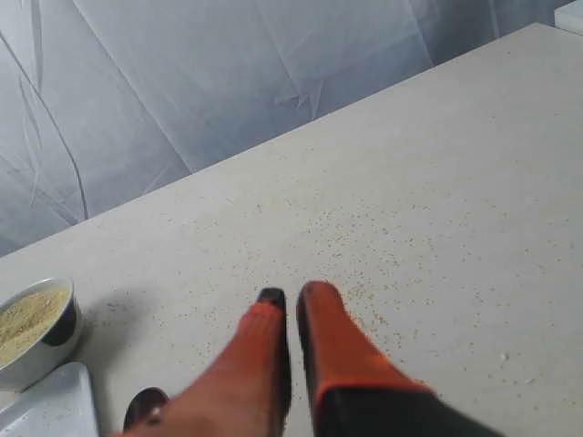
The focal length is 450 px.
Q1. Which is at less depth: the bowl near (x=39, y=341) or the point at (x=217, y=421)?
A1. the point at (x=217, y=421)

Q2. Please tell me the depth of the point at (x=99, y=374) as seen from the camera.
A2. 0.402 m

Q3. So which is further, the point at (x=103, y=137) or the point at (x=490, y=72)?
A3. the point at (x=103, y=137)

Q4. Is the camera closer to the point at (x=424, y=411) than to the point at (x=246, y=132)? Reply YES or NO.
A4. YES

